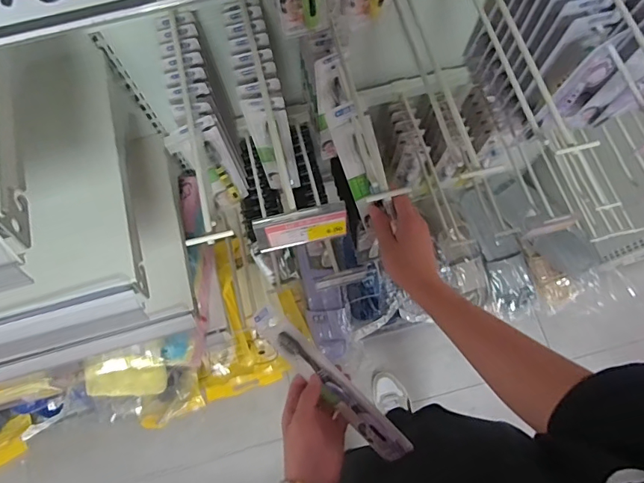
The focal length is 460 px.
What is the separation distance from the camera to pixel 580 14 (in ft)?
1.649

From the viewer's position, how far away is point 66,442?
4.390 feet

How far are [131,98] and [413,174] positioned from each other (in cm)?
47.8

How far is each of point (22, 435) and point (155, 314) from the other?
841 mm

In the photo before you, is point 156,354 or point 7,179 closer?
point 7,179

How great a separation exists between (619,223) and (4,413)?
1.510 m

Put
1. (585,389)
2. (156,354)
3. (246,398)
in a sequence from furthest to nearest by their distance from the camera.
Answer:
(246,398)
(156,354)
(585,389)

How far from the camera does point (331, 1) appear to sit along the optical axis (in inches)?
15.52

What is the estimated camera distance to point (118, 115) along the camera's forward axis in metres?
0.553

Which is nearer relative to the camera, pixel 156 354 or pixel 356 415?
pixel 356 415

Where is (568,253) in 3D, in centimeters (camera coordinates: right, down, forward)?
(67.3, 3.4, 125.2)

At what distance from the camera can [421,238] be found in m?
0.543

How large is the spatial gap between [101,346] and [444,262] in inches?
36.34

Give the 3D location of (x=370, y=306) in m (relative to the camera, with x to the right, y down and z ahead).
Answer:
(0.136, 0.181, 1.271)

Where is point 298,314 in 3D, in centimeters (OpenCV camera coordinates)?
(-6.4, 19.8, 124.4)

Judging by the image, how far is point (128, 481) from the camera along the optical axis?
1.418 metres

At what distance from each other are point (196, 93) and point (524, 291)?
1.123 metres

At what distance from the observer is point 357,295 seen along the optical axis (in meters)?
1.257

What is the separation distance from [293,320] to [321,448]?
0.766 metres

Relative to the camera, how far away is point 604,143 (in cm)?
74.1

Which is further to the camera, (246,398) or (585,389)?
(246,398)

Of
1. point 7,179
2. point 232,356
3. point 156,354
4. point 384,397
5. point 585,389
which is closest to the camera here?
point 7,179

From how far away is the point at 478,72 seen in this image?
2.491 ft
